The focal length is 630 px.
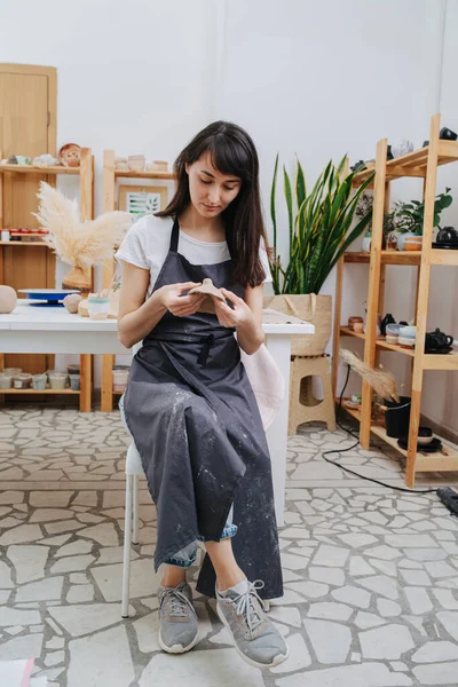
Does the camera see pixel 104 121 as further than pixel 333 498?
Yes

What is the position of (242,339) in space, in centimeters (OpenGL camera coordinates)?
(4, 1, -189)

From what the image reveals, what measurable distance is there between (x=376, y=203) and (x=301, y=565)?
2.02m

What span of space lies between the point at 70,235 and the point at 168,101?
2324 millimetres

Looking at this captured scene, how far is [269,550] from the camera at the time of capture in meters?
1.79

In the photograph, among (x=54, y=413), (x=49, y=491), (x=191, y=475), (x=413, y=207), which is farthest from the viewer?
(x=54, y=413)

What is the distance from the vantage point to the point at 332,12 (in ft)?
13.2

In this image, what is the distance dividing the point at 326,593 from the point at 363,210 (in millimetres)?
2723

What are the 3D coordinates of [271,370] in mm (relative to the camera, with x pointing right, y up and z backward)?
(141, -88, -2068)

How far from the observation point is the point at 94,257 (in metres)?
2.43

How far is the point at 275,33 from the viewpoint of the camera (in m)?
4.01

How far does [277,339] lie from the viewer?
7.50ft

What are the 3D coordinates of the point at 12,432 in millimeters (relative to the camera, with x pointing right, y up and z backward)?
(-1261, -516, -3658)

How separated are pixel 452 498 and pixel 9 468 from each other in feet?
6.70

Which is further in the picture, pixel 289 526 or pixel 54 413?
pixel 54 413

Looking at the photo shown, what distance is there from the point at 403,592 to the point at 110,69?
3729 millimetres

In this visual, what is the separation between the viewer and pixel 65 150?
162 inches

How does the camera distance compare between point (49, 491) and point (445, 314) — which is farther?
point (445, 314)

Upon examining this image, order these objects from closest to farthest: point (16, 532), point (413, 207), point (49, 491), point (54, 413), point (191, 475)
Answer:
point (191, 475), point (16, 532), point (49, 491), point (413, 207), point (54, 413)

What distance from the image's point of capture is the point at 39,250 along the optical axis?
14.3ft

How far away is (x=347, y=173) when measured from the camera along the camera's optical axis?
4012 millimetres

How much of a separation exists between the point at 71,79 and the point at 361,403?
2.87 metres

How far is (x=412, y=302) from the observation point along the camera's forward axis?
167 inches
